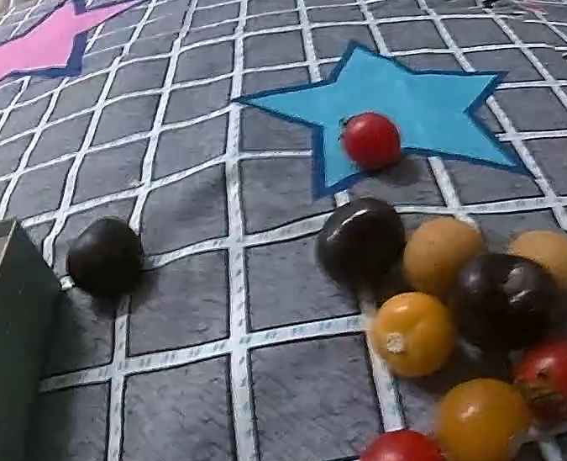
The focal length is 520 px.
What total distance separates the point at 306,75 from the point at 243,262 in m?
0.126

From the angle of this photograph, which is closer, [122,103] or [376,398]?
[376,398]

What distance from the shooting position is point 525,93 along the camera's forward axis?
22.8cm

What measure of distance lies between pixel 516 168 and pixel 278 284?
0.104 meters

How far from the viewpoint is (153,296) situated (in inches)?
6.58

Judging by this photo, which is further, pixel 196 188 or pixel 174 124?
pixel 174 124

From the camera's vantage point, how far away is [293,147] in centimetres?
21.1

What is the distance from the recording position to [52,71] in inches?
13.17

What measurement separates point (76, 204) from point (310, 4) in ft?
0.695

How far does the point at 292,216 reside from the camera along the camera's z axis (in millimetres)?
183

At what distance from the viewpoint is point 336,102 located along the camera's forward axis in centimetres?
23.5

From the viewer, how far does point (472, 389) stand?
10.8 centimetres

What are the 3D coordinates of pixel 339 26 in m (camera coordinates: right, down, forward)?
(0.029, -0.125, 0.299)

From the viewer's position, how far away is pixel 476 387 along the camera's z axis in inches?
4.22

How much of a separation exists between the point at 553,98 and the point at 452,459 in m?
0.192

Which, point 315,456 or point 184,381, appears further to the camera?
point 184,381

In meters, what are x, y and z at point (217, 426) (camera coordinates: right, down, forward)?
(-0.019, 0.051, 0.131)
